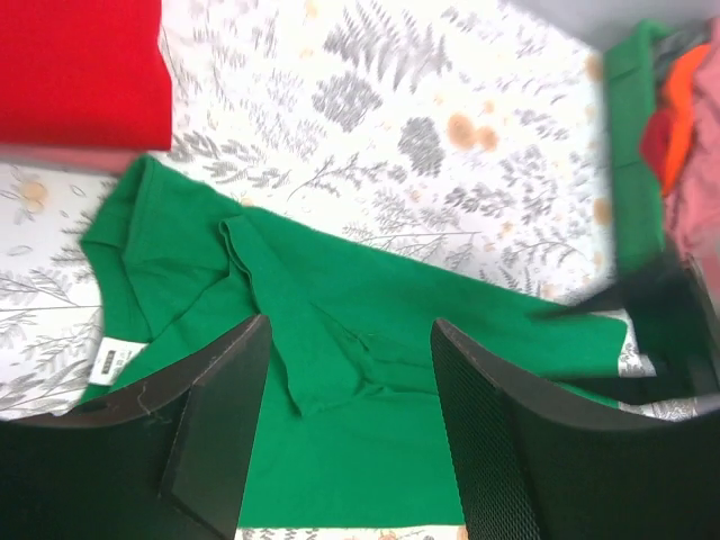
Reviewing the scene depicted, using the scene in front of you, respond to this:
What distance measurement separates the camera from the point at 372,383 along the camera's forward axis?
1.248ft

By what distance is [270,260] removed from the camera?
332mm

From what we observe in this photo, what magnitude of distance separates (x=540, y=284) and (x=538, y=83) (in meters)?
0.25

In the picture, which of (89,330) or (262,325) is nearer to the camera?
(262,325)

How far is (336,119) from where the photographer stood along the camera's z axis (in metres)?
0.39

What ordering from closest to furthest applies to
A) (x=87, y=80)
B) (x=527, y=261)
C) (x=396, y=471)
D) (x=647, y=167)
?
(x=87, y=80) → (x=396, y=471) → (x=527, y=261) → (x=647, y=167)

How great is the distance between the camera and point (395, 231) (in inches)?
16.43

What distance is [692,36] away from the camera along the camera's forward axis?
0.59m

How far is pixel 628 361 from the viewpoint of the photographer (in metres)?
0.59

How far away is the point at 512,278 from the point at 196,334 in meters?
0.35

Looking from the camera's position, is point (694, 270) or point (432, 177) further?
point (432, 177)

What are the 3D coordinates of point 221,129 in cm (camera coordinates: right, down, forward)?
(-10.1, -11.2, 34.1)

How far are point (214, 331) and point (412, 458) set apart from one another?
0.713ft

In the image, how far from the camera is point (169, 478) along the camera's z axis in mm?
71

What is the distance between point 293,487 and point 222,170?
251 millimetres

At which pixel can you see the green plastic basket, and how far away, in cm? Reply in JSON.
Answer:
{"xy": [630, 124], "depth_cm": 57.9}

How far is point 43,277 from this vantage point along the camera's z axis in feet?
0.91

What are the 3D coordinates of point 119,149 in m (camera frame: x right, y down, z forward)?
(-0.148, -0.080, 0.280)
